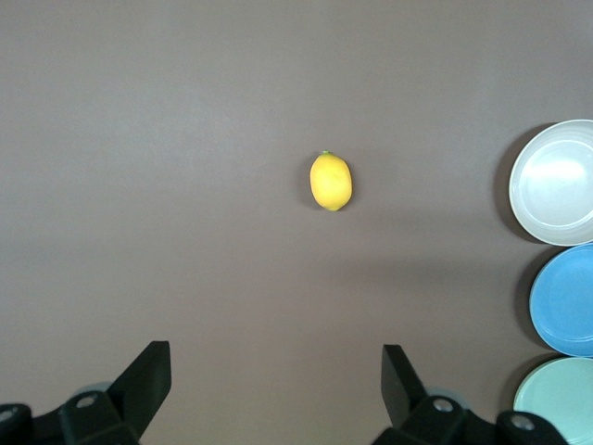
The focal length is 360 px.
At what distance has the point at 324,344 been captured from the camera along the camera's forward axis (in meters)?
0.632

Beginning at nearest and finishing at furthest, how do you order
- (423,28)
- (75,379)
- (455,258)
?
(423,28), (455,258), (75,379)

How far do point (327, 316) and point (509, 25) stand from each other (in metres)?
0.544

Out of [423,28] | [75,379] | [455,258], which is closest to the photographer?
[423,28]

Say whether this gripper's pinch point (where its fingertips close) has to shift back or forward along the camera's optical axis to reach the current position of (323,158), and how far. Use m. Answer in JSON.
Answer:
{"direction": "forward", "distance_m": 0.377}

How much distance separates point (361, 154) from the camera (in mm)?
580

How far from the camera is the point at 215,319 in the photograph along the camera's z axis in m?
0.629

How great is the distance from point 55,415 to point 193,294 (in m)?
0.528

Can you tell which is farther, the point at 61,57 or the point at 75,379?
the point at 75,379

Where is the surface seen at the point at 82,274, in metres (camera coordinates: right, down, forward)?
(-0.378, 0.084, 0.622)

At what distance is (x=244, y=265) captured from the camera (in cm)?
61.3

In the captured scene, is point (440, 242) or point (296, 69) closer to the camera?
point (296, 69)

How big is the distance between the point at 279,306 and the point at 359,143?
1.003 feet

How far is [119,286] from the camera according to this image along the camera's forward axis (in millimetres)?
624

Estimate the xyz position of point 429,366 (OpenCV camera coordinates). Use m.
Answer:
(0.231, 0.249, 0.634)

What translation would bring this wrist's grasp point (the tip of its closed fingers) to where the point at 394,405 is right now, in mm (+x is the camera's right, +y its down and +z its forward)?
(45, 3, -35)

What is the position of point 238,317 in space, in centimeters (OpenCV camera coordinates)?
(-10.6, 15.9, 62.7)

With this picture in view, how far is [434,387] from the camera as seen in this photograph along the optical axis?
0.641 m

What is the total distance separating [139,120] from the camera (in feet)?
1.900

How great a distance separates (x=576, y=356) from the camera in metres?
0.608

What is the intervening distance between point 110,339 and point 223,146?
0.402 m

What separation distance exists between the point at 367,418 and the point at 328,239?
341mm

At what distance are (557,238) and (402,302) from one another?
270 millimetres

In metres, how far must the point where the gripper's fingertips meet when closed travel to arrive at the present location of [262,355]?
0.505

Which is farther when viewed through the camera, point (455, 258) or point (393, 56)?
point (455, 258)

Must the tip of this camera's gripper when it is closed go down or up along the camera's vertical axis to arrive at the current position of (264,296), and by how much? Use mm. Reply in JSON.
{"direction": "down", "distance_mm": 58}

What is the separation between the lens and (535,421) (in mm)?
94
